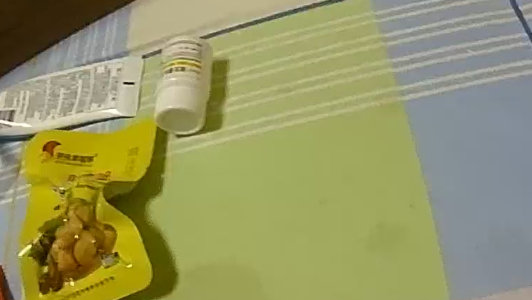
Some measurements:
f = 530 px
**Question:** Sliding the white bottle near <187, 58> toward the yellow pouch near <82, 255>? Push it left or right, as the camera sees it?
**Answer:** left

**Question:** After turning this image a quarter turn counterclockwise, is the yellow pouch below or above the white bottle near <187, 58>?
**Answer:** below

